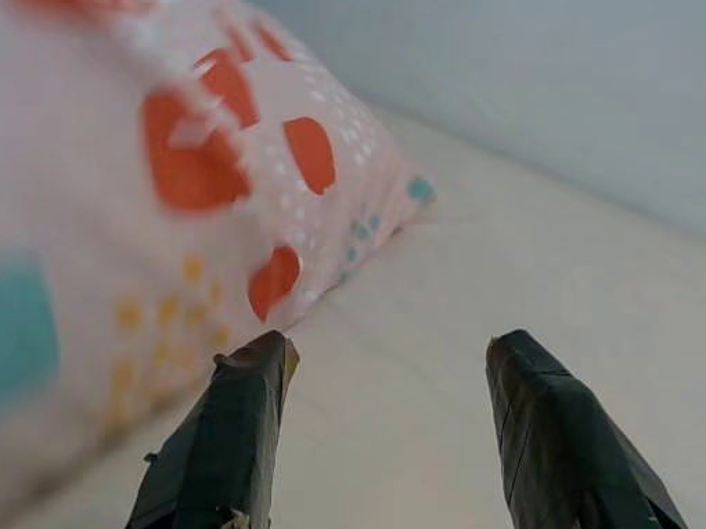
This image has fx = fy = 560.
- Straight-line distance, the spot at pixel x=525, y=345 to the pillow at x=92, y=220? No need to be exact.
- 192 mm
- Straight-line distance, the spot at pixel x=85, y=488 to the spot at pixel x=332, y=291? No need to be exact.
- 249 mm
- Straight-line distance, the spot at pixel x=324, y=176 to the spot at pixel x=112, y=363? No need to be exact.
- 235 mm
- Straight-line distance, the spot at pixel x=296, y=269 to the spot at pixel x=652, y=499? No need to be exact.
- 347 mm
- How do the spot at pixel x=324, y=176 and the pillow at x=92, y=220 compare, which is closer to the camera?
- the pillow at x=92, y=220
- Estimate depth: the spot at pixel x=85, y=488. No need to be exact.
- 271 mm
